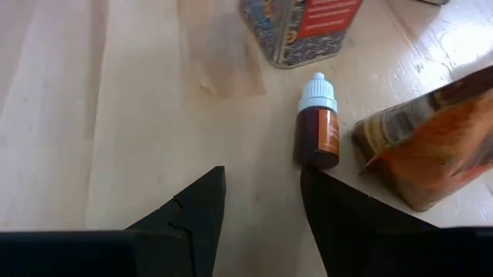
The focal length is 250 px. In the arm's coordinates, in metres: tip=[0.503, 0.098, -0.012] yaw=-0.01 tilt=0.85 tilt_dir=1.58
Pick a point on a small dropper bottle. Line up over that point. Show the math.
Small dropper bottle: at (317, 122)
Going straight down, the gripper lands at: (269, 180)
Offset right in the picture ≈ 0.019 m
Offset up in the picture ≈ 0.018 m
Picture right, in the arm's axes = (cos(yaw), sin(yaw)) = (cos(-0.01), sin(-0.01)) = (1.000, -0.010)
Picture up, in the arm's axes = (-sin(yaw), cos(yaw)) = (0.010, 1.000)
Move = offset right × picture right + offset up × picture up = 0.019 × (1.000, -0.010) + 0.018 × (0.010, 1.000) = (0.019, 0.018) m
Goal = tip + move = (0.503, 0.098) + (0.019, 0.018) = (0.522, 0.116) m
Length of the move = √(0.019² + 0.018²) = 0.026 m
Lined up to begin with (within 0.02 m)? 0.026 ≥ 0.02, so no
